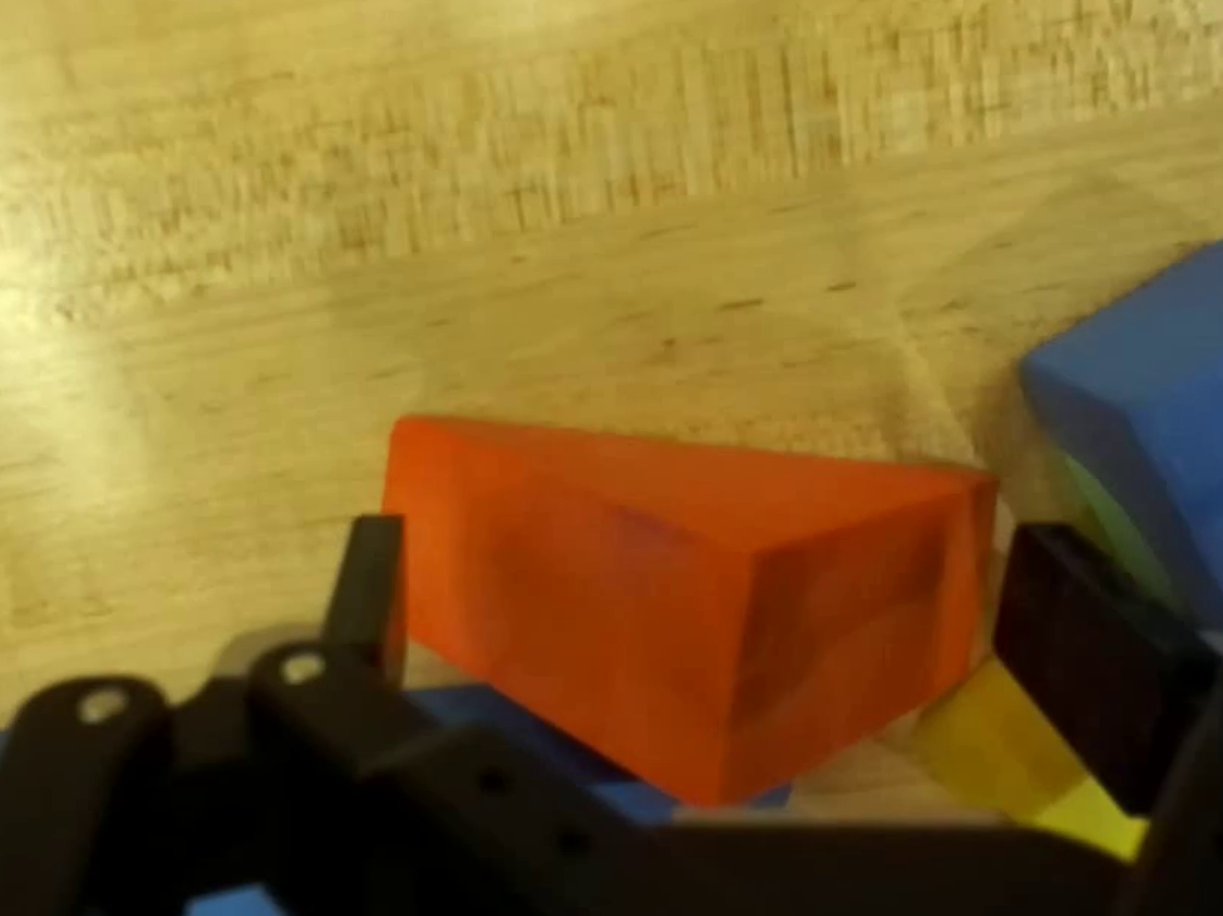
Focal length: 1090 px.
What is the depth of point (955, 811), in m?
0.202
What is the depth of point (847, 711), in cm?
16.4
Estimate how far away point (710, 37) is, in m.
0.172
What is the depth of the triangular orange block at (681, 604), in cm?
17.5
